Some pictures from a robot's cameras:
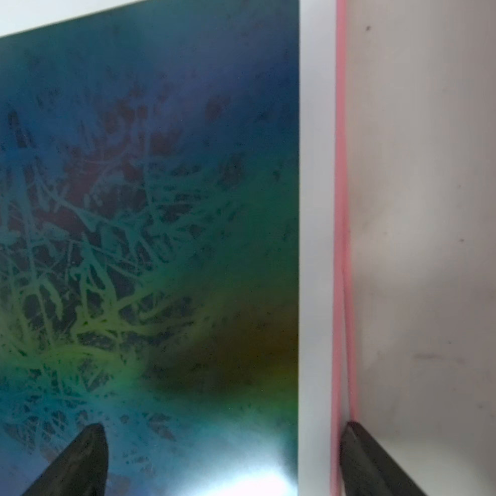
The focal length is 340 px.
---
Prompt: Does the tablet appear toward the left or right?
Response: left

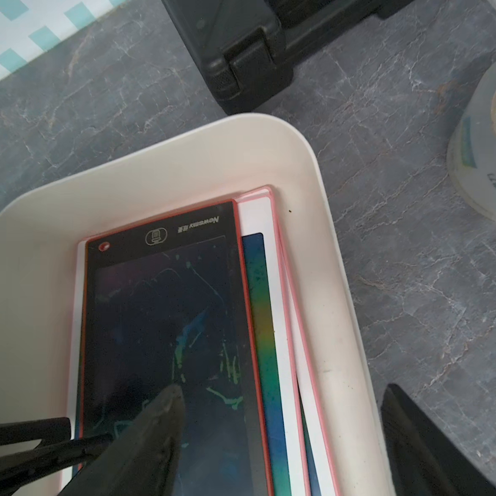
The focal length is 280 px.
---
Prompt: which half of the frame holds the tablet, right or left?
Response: left

